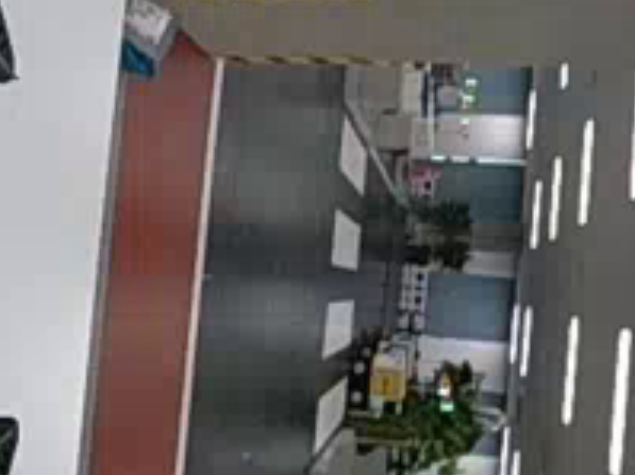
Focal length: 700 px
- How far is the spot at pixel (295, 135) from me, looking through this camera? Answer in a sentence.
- Looking through the camera, the spot at pixel (295, 135) is about 4.99 meters away.
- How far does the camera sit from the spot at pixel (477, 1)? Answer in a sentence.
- The camera sees the spot at pixel (477, 1) at a depth of 2.36 meters.
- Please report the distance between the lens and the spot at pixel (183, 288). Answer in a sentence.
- The spot at pixel (183, 288) has a depth from the camera of 3.08 meters.
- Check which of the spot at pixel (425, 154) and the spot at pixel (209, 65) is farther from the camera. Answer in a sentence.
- Comparing the spot at pixel (209, 65) and the spot at pixel (425, 154), the more distant object is the spot at pixel (425, 154).
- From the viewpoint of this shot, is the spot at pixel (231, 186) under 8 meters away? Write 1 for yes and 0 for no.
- 1
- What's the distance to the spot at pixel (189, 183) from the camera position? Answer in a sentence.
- The distance from the camera to the spot at pixel (189, 183) is 3.07 meters.
